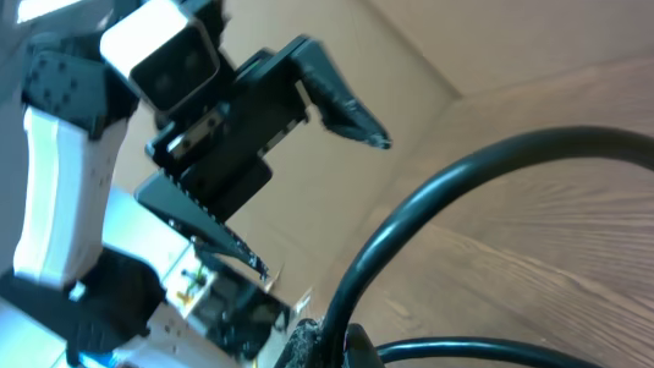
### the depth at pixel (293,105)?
About 0.275 metres

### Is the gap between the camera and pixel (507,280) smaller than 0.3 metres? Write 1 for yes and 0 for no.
0

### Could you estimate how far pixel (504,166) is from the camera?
About 0.077 metres

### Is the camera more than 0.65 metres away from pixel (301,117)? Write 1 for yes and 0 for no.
0

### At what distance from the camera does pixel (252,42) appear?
About 1.072 metres

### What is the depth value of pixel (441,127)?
About 1.094 metres

